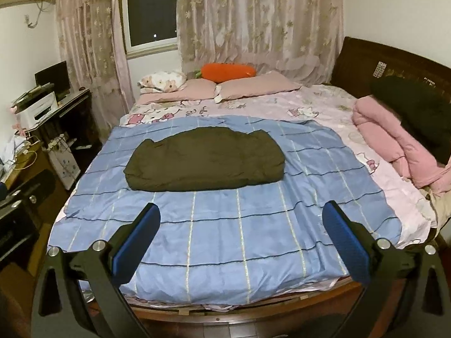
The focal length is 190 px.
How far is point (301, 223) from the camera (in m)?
0.546
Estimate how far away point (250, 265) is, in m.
0.439
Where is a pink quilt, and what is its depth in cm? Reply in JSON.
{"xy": [403, 147], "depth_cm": 67.0}
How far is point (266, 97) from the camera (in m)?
1.475
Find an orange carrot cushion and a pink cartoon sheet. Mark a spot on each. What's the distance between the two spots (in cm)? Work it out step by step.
Orange carrot cushion: at (229, 72), depth ≈ 165.8 cm
Pink cartoon sheet: at (277, 103), depth ≈ 137.7 cm
Offset across the image ≈ 51.5 cm
Depth offset = 165.8 − 137.7 = 28.1 cm
Distance = √(offset across the image² + depth offset²) = √(51.5² + 28.1²) = 58.7 cm
